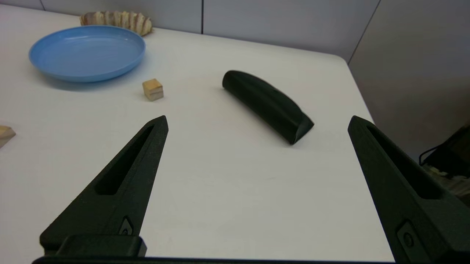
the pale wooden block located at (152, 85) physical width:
32 mm
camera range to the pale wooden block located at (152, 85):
410 mm
